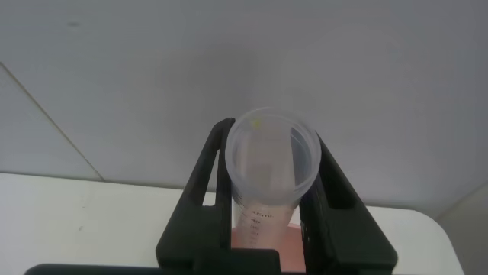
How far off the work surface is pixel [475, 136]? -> 113 mm.
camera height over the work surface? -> 258 mm.
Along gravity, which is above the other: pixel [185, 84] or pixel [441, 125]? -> Pixel [185, 84].
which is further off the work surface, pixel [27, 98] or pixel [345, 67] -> Pixel [345, 67].
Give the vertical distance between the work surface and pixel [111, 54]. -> 172 mm.
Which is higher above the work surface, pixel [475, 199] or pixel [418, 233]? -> Pixel [475, 199].
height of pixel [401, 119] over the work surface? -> 126 mm.
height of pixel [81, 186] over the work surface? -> 0 mm.
